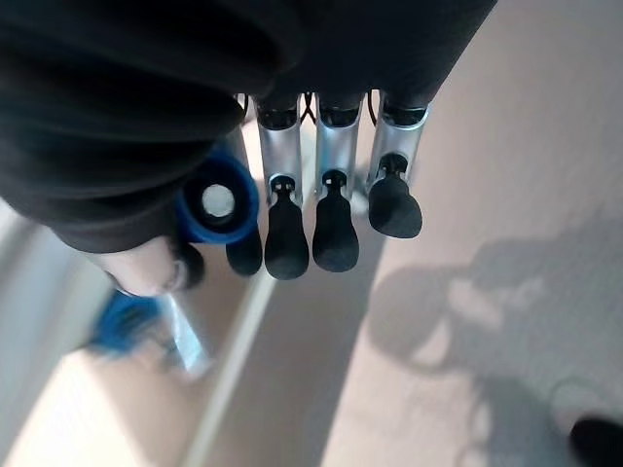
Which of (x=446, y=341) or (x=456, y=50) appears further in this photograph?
(x=446, y=341)

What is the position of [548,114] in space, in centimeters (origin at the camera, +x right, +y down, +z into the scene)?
(45.0, -23.6, 54.5)

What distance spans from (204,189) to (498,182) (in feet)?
1.986

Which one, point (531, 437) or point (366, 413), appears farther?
point (366, 413)

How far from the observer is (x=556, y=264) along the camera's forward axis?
0.439 m

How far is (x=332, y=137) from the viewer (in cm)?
13.6

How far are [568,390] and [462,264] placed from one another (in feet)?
0.712

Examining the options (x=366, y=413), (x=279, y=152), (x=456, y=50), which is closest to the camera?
(x=456, y=50)

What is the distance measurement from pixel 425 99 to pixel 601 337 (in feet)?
1.501

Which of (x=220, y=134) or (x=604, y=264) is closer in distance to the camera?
(x=220, y=134)

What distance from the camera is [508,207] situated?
51.7 centimetres

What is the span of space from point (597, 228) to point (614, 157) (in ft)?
0.400

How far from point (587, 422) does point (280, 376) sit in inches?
19.07

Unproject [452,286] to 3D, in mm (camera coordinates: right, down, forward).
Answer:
(263, 67, 517)

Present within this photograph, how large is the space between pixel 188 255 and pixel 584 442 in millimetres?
482

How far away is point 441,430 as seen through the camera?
1.437 feet

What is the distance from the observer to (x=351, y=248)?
0.121 m

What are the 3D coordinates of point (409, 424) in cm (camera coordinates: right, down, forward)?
(17.2, 27.2, 46.8)

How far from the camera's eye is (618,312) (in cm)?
37.2

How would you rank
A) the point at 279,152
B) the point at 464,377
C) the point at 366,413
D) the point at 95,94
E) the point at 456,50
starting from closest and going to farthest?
the point at 95,94 < the point at 456,50 < the point at 279,152 < the point at 464,377 < the point at 366,413

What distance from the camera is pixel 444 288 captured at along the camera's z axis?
0.524m

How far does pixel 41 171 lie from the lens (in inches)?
2.07

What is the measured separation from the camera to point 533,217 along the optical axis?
486 millimetres
